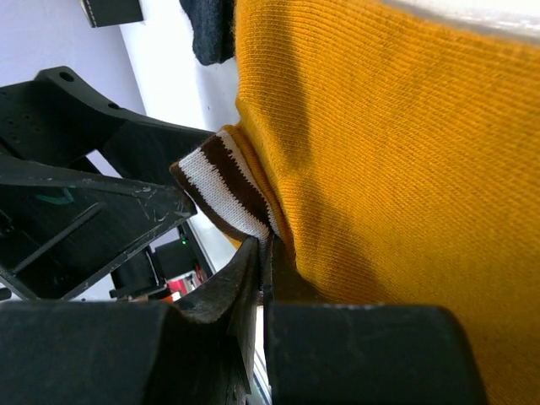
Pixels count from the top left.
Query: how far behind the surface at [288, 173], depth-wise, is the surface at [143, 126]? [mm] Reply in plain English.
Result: Just about 79 millimetres.
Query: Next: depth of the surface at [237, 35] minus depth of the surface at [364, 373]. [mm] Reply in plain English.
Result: About 69 millimetres further away.
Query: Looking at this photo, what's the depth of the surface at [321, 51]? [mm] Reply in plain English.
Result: I'd estimate 80 millimetres.
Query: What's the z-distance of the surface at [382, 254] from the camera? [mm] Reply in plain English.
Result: It's roughly 86 millimetres from the lens.
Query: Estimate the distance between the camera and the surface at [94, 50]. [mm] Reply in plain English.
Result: It's roughly 601 millimetres from the lens.
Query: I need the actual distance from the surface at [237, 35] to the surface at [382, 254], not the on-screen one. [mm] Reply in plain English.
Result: Approximately 76 millimetres.
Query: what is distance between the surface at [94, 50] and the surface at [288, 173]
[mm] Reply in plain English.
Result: approx 656 millimetres
